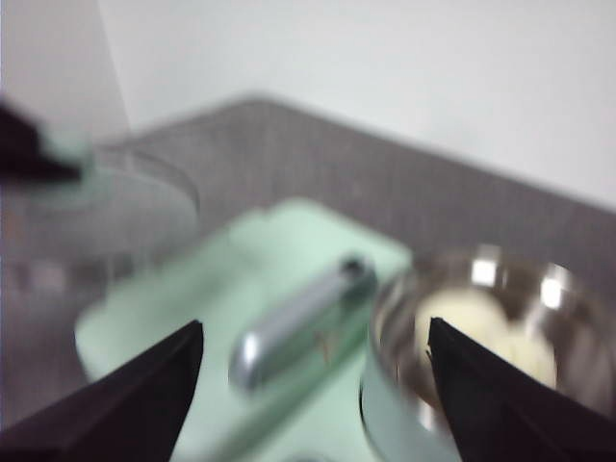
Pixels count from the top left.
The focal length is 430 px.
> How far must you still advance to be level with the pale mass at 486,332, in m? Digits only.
0.123
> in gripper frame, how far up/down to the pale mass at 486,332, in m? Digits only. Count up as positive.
-0.084
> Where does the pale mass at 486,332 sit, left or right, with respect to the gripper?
right
